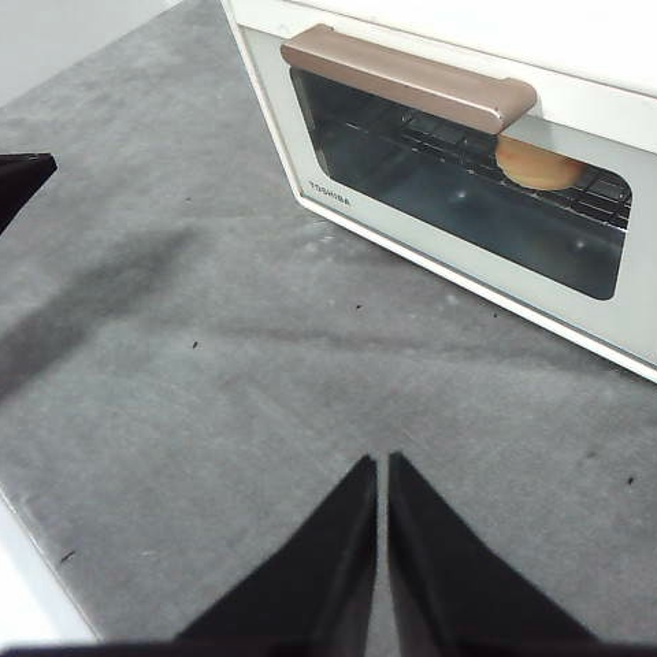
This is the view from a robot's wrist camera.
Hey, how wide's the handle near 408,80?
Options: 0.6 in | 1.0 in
1.0 in
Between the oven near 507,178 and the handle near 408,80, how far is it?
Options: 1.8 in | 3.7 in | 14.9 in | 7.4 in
3.7 in
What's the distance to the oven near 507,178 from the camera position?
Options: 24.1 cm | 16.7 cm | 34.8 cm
34.8 cm
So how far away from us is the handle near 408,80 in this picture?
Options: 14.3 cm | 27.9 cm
27.9 cm
